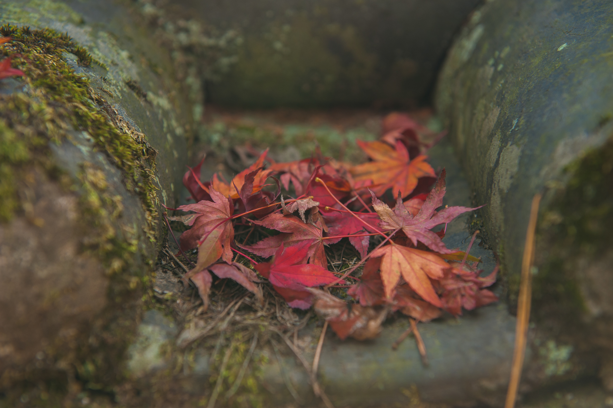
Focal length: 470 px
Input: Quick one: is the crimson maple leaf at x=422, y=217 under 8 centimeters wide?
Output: yes
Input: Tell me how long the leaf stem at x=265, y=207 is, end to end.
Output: roughly 4.8 centimeters
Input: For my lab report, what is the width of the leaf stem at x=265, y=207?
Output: roughly 0.1 centimeters
